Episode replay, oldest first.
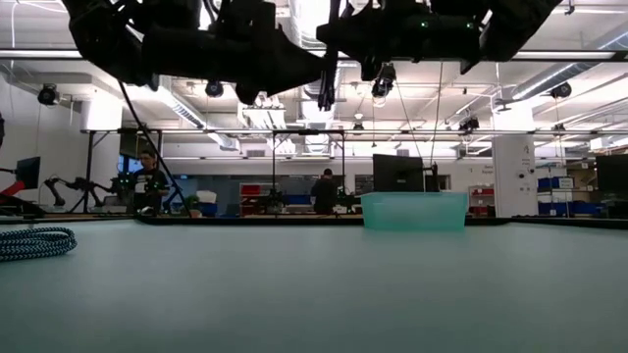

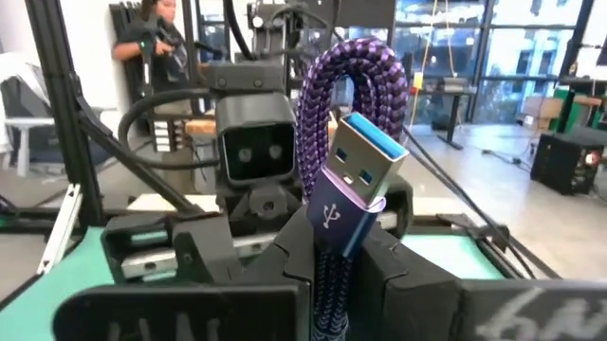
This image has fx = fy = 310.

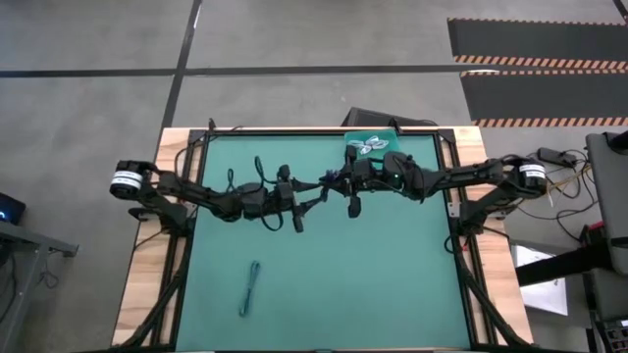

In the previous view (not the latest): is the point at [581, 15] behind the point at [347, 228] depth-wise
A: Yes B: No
A
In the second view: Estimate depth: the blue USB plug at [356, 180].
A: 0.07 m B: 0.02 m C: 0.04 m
A
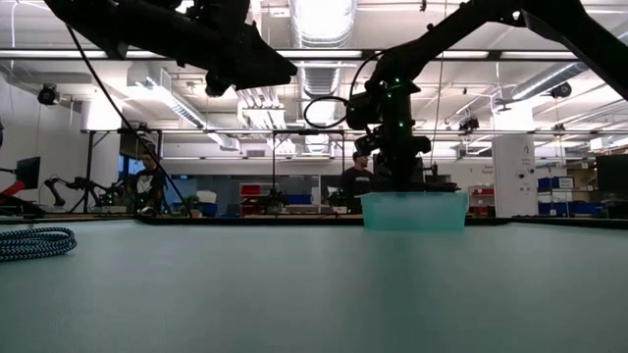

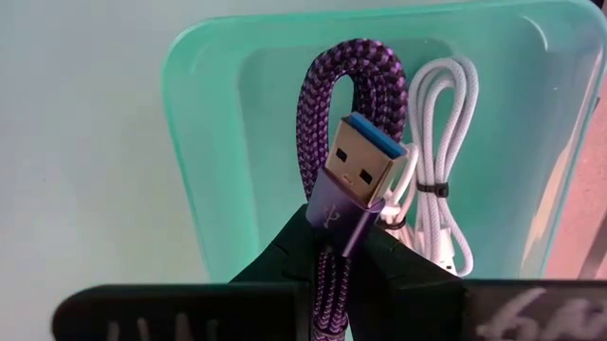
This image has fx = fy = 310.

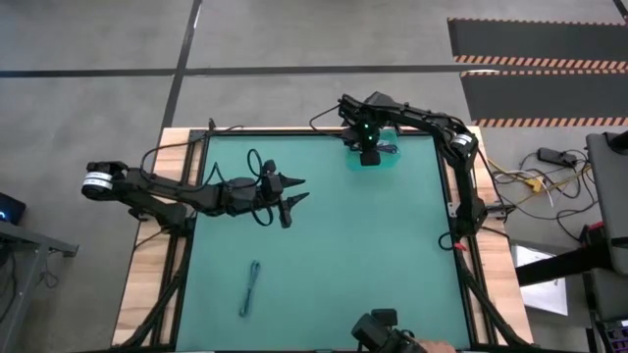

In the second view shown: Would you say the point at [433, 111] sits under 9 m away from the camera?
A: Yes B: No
A
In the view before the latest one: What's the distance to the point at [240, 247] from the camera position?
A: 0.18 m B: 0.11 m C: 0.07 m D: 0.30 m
A
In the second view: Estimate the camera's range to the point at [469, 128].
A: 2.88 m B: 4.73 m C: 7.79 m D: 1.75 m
B
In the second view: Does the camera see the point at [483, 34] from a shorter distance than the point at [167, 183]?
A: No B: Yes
A
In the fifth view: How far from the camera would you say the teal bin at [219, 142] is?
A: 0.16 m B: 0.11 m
A
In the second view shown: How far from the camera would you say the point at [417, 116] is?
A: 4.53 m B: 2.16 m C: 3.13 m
A
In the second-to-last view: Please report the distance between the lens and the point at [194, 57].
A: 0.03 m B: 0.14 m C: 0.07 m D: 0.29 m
B
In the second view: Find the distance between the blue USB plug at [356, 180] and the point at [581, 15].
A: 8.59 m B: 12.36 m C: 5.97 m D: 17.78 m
C
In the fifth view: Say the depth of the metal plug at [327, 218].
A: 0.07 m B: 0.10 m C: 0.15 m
A
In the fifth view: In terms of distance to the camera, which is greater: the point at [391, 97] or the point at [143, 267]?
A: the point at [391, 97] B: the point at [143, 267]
B
